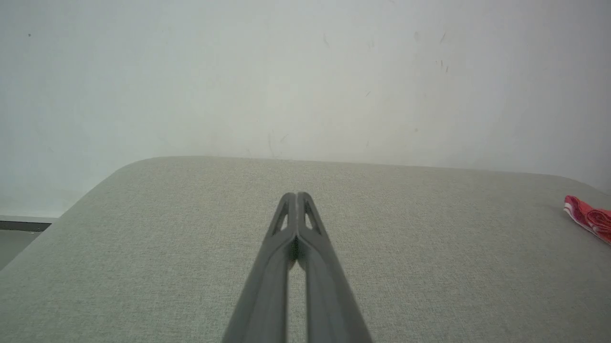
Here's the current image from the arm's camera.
**Question:** What's the depth of the spot at column 174, row 163 in this frame? Reply in plain English.
**Answer:** Seen from the camera, the spot at column 174, row 163 lies at a depth of 46.0 cm.

**Question:** What's the depth of the spot at column 99, row 168 in this frame? Reply in plain English.
**Answer:** Seen from the camera, the spot at column 99, row 168 lies at a depth of 66.4 cm.

**Question:** What's the depth of the spot at column 238, row 267 in this frame? Reply in plain English.
**Answer:** Seen from the camera, the spot at column 238, row 267 lies at a depth of 23.9 cm.

